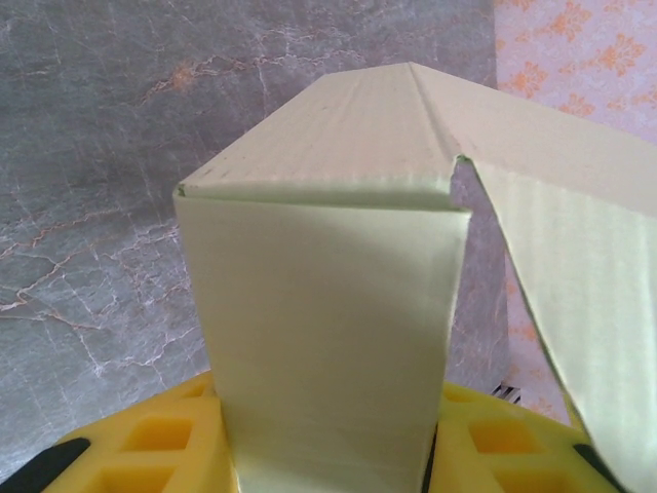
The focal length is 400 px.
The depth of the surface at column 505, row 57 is 687 millimeters.
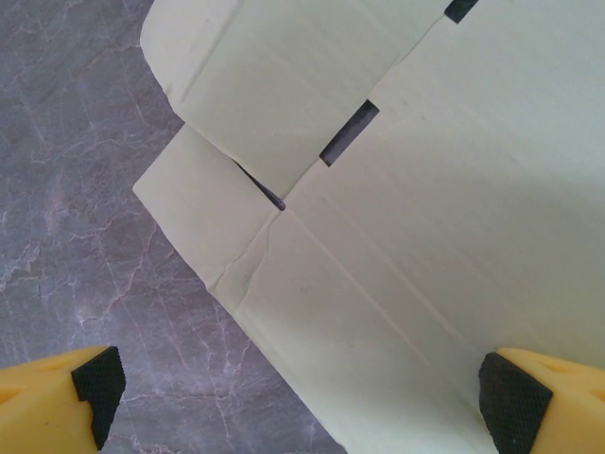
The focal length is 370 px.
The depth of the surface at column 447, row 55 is 91 millimeters.
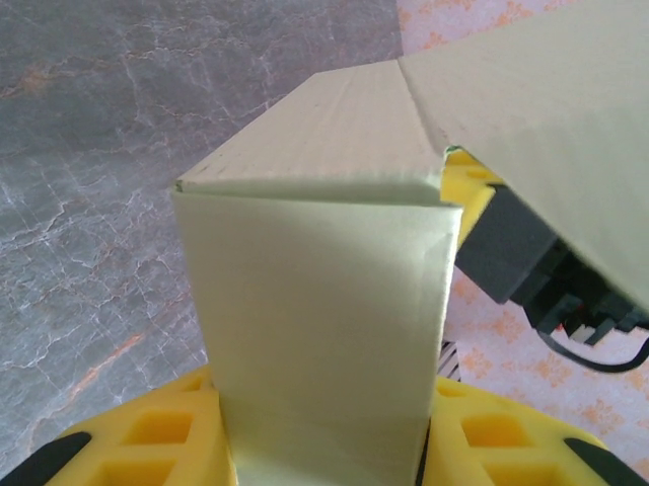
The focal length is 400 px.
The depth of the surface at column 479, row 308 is 703 millimeters.
